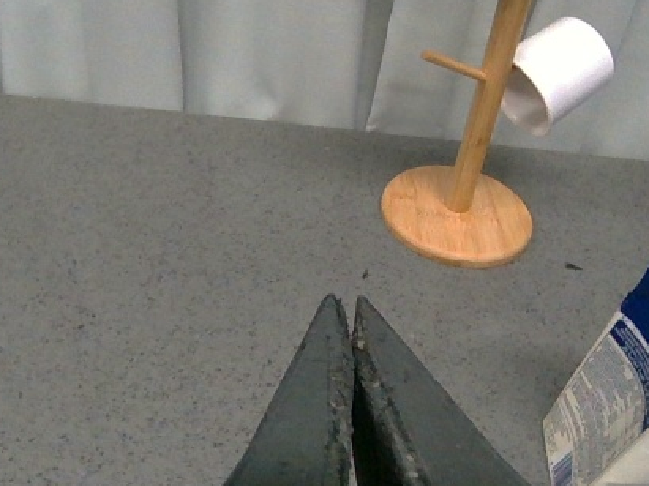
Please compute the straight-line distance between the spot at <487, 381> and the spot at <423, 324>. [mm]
Around 59 mm
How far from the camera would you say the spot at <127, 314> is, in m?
Around 0.442 m
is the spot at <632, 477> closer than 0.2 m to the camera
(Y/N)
N
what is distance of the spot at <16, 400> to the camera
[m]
Around 0.379 m
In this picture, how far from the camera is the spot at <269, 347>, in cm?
Around 43.5 cm
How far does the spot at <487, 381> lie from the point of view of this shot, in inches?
Around 17.2 in
